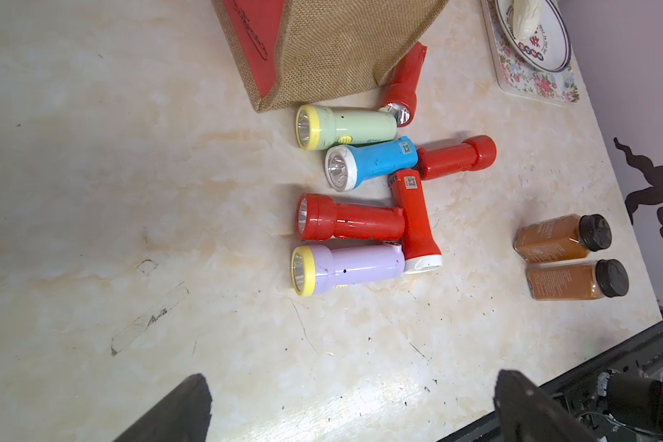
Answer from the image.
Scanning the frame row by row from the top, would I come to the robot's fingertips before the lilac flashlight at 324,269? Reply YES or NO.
NO.
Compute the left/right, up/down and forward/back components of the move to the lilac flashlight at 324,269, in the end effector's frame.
Left: 24 mm; down: 78 mm; forward: 173 mm.
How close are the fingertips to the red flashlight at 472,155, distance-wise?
About 382 mm.
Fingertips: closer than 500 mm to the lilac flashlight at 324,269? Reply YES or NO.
YES.
